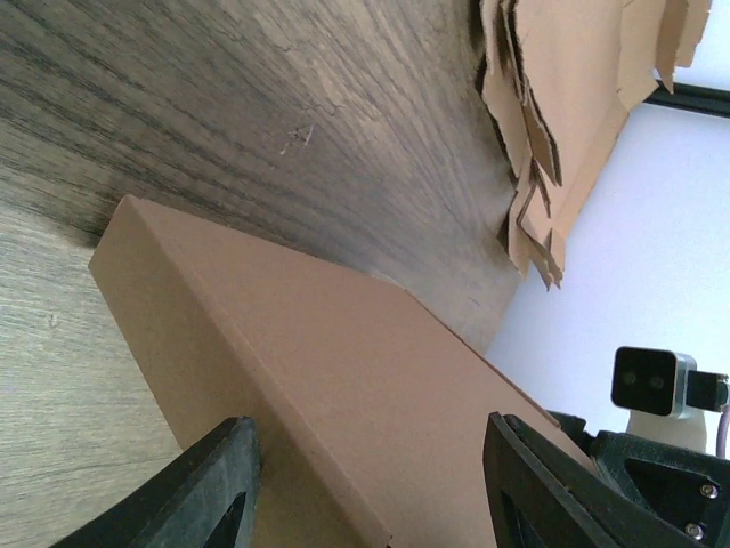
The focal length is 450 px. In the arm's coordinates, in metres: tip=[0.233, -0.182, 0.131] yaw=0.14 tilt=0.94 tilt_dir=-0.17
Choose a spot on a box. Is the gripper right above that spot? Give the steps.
Box: pixel (368, 400)
Going straight down, the gripper lands at: (284, 381)
Gap right in the image ≈ 0.019 m
Gap up in the image ≈ -0.020 m
Image right, in the arm's axes = (cos(yaw), sin(yaw)) = (cos(0.14), sin(0.14)) = (0.990, 0.140)
Image up, in the arm's axes = (-sin(yaw), cos(yaw)) = (-0.140, 0.990)
Move = gap right * image right + gap up * image up = 0.019 * (0.990, 0.140) + (-0.020) * (-0.140, 0.990) = (0.022, -0.017) m
Goal = tip + move = (0.233, -0.182) + (0.022, -0.017) = (0.255, -0.199) m
Distance to move = sqrt(0.022^2 + (-0.017)^2) = 0.028 m
Lined up (within 0.02 m)? 0.028 >= 0.02, so no
